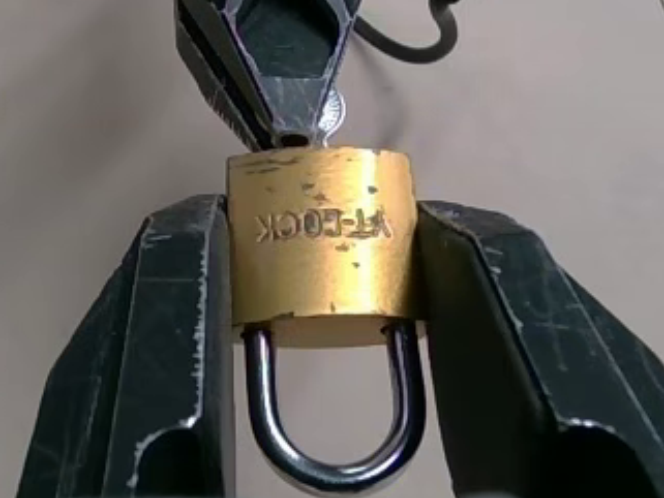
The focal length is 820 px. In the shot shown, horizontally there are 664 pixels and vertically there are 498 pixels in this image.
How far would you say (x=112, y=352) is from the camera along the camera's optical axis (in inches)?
2.67

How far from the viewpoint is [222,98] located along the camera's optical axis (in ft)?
0.41

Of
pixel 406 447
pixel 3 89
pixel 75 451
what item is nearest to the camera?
pixel 75 451

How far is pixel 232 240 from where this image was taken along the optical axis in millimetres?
99

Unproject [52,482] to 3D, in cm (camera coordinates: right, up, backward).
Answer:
(-2.1, -1.8, -6.2)

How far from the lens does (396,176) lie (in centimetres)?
10.4

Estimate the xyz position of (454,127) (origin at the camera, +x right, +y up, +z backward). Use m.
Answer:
(0.043, 0.044, -0.296)

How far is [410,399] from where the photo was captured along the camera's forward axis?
0.318 ft

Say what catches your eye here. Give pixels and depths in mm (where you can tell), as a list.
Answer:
- brass padlock (319, 232): 97 mm
- key (327, 118)

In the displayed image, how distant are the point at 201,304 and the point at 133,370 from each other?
0.034 ft

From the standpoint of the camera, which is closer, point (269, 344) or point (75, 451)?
point (75, 451)

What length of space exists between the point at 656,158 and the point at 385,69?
0.13m

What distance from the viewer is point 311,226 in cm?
9.7

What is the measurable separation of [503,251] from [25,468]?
48 millimetres

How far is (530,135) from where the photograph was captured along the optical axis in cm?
31.5

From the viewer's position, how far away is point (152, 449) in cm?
6.3

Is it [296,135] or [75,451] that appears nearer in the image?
[75,451]

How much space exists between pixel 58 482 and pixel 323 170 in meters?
0.05
